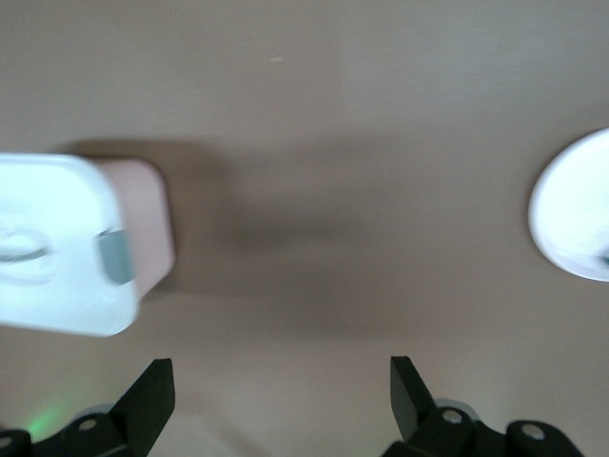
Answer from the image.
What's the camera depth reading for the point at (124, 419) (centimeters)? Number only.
11.3
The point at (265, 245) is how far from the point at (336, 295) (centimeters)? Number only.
13.2
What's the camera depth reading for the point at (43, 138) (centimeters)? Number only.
58.9
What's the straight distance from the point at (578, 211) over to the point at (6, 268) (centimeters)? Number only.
73.0
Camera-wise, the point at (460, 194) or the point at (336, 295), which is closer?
point at (460, 194)
